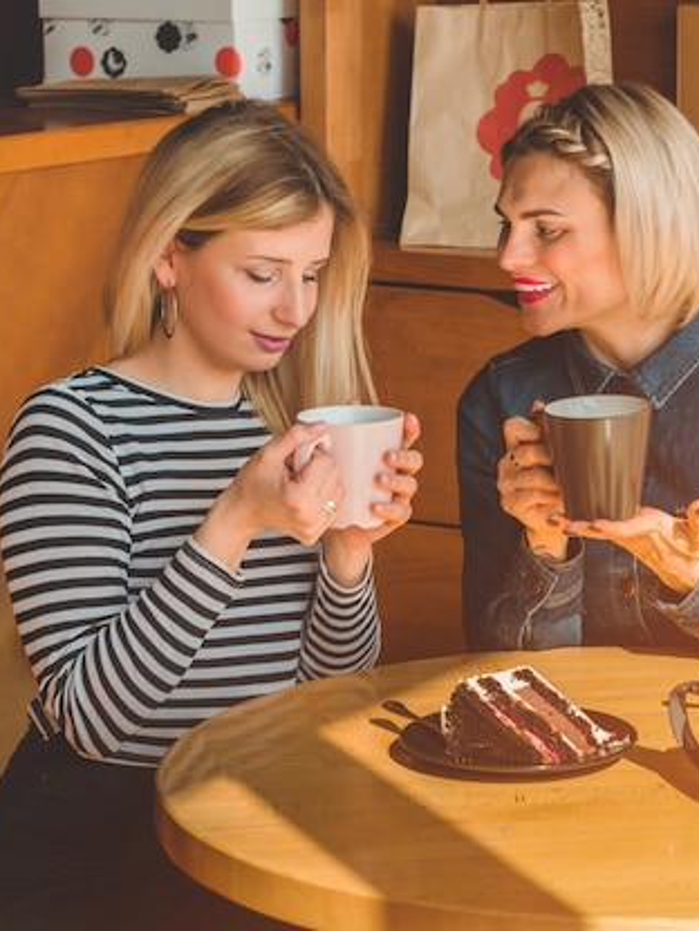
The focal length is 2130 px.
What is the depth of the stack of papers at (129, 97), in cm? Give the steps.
Edge pixels: (18, 99), (243, 94)
True size ≈ 31.1 cm
Size in pixels = sqrt((243 - 18)^2 + (99 - 94)^2) = 225 px
Depth = focal length * true size / size in pixels = 2130 * 31.1 / 225 = 294.4 cm
